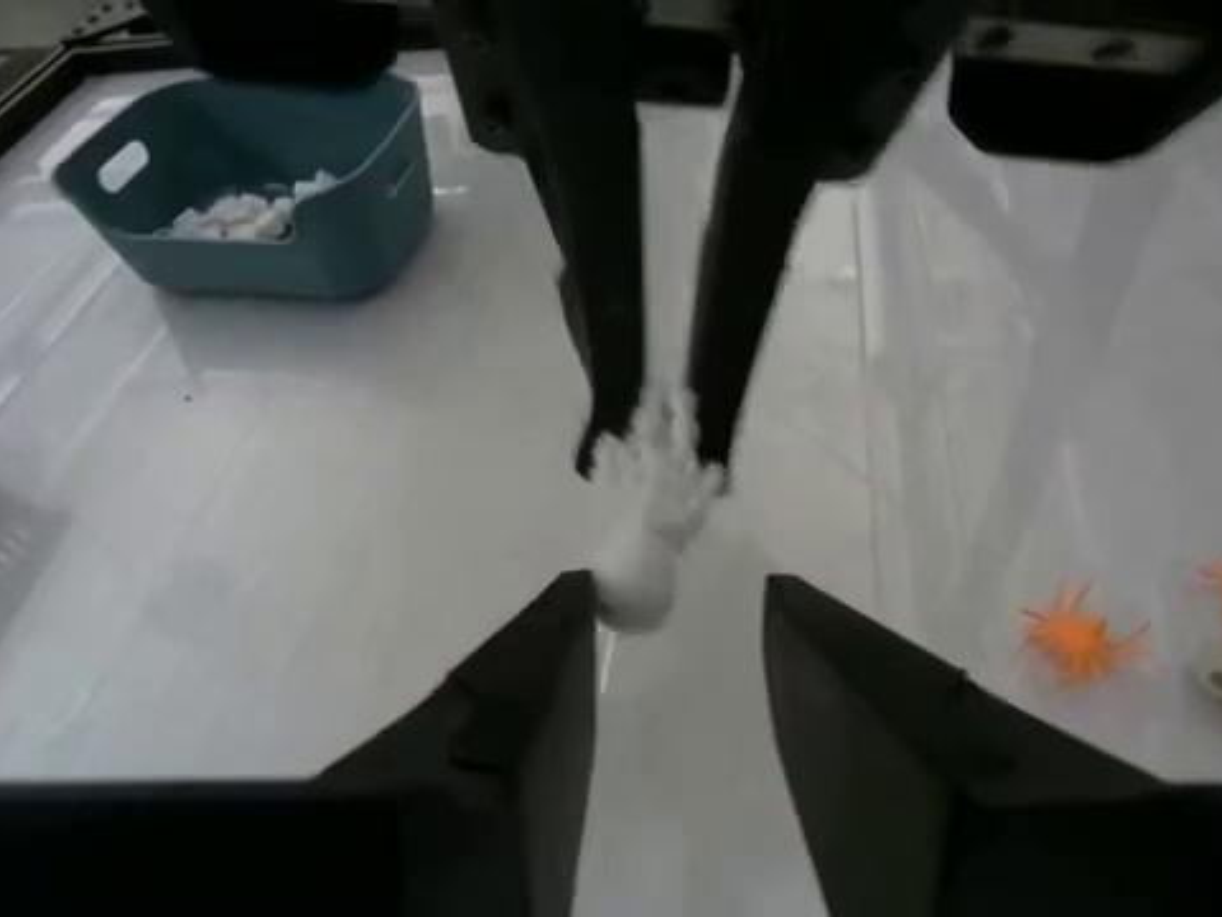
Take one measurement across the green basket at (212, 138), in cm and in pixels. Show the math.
Physical size ~ 15.6 cm
Edges: (65, 195), (429, 185)
Size in pixels = sqrt((429 - 65)**2 + (195 - 185)**2) = 364 px
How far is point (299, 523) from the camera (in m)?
0.285
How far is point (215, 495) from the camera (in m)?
0.299
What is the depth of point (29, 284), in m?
0.408
